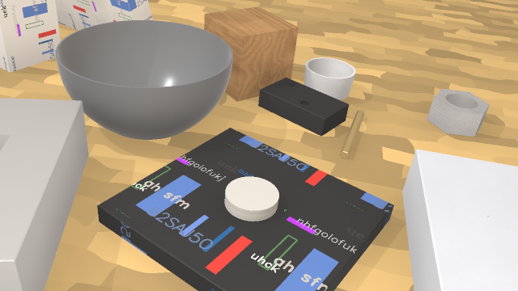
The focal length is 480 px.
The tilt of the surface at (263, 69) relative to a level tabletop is 90 degrees.
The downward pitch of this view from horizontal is 33 degrees.
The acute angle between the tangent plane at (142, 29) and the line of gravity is 4 degrees.
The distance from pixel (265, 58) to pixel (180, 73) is 0.069 m.
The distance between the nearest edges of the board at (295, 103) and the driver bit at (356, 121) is 0.006 m.
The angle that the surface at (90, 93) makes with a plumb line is 6 degrees.
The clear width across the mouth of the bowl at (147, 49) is 0.115 m.
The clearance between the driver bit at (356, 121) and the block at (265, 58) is 0.064 m.
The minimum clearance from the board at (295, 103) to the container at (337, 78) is 0.012 m.
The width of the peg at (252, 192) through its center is 0.029 m.
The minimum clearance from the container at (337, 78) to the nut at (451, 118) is 0.065 m.
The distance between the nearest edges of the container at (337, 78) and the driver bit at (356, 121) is 0.025 m.
